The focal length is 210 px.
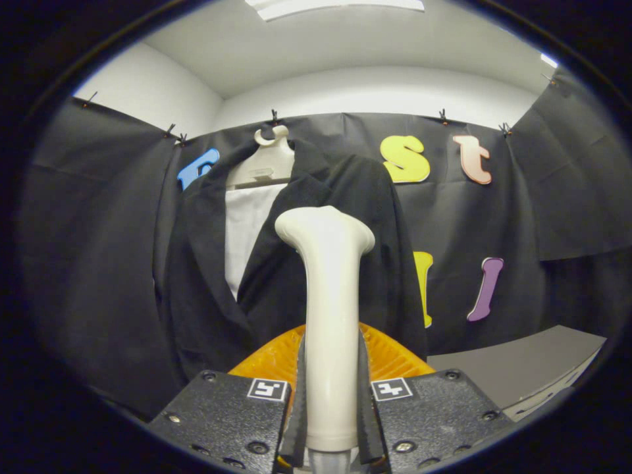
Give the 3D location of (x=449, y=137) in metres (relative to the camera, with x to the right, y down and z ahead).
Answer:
(0.582, -0.520, 0.700)

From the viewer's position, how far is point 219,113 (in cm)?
145.2

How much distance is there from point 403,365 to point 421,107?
3.926ft

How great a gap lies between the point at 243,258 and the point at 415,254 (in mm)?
573

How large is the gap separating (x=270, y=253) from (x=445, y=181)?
2.444 ft

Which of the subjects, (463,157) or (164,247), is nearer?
(463,157)

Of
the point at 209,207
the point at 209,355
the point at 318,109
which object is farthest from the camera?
the point at 318,109

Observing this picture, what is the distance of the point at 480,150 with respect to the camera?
644 mm

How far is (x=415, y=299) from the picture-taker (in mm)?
249

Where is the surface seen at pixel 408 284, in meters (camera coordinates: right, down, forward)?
(0.119, 0.071, 0.250)

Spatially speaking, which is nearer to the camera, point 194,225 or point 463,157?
point 194,225

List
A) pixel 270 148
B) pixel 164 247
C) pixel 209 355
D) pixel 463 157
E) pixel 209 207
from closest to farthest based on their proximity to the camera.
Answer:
1. pixel 209 355
2. pixel 209 207
3. pixel 270 148
4. pixel 463 157
5. pixel 164 247

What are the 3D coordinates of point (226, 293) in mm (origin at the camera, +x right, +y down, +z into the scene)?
(-120, 84, 252)

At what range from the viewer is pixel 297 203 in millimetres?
270

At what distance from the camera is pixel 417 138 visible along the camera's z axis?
73.5 centimetres

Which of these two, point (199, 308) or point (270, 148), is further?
point (270, 148)

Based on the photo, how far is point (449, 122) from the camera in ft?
2.34

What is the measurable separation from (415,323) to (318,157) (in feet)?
1.02

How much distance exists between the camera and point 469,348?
597 mm

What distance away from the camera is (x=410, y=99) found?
819 mm

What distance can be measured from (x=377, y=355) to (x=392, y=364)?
12mm

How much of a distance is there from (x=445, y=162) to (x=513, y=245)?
0.50m

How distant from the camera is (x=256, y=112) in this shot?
4.112 feet
